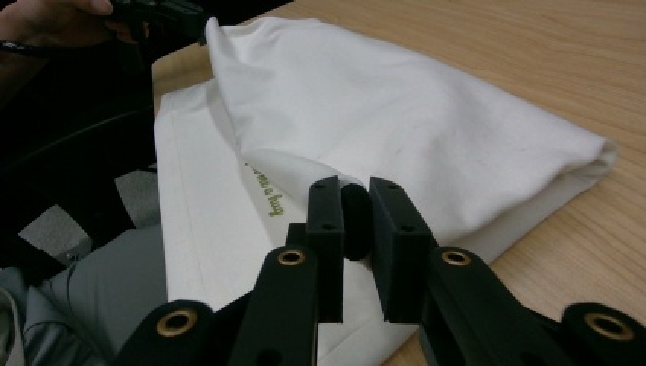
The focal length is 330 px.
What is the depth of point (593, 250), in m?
0.13
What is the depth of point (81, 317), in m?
0.35
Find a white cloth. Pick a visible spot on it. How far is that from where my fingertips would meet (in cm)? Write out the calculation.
Where the fingertips would meet: pixel (348, 202), depth ≈ 11.2 cm
White cloth: pixel (323, 102), depth ≈ 22.3 cm
Ahead = object depth - fingertip depth = 22.3 - 11.2 = 11.1 cm
Right of the fingertips ≈ -0.8 cm
Down from the fingertips ≈ -6.0 cm
Straight-line distance = √(ahead² + right² + down²) = √(11.1² + (-0.8)² + (-6.0)²) = 12.6 cm
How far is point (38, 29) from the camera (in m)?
0.35
